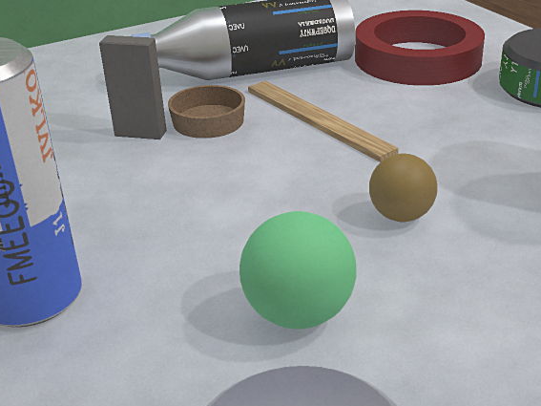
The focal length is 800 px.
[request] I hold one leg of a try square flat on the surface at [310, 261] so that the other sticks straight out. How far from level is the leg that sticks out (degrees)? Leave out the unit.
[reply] 42
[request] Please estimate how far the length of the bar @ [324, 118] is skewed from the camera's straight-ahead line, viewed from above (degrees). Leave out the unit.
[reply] 36
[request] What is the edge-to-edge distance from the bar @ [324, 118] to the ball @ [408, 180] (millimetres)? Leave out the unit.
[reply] 47
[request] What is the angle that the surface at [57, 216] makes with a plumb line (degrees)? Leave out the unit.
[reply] 0
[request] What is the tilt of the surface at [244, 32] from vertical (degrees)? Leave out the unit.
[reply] 33
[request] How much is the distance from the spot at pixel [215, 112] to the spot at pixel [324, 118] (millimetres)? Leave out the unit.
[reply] 83
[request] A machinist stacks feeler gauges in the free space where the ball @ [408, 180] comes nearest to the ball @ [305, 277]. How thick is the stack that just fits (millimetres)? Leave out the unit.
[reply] 59
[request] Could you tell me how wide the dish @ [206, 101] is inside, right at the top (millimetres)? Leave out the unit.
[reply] 50
